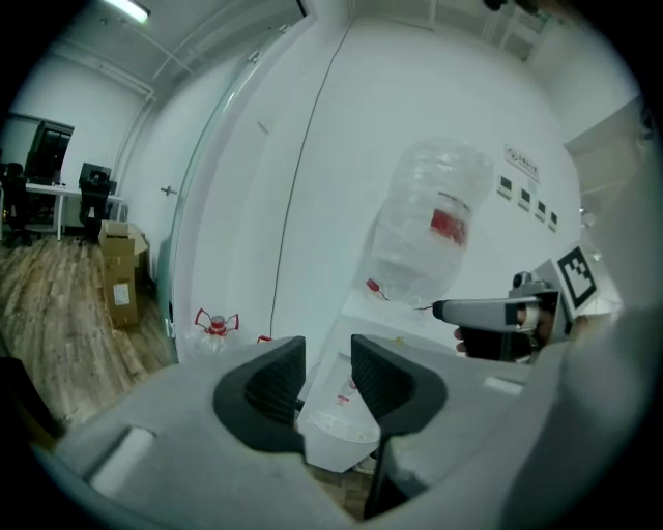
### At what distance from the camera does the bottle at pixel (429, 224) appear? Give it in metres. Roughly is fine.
Maybe 0.31 m.

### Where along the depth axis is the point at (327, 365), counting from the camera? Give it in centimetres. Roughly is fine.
Somewhere near 35 cm.

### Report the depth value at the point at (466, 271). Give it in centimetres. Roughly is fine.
Roughly 50 cm.

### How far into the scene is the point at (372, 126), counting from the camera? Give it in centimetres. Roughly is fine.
I'd estimate 53 cm.

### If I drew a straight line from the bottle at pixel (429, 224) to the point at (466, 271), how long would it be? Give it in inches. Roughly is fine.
roughly 15 in

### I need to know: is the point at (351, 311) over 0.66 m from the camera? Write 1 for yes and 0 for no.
0

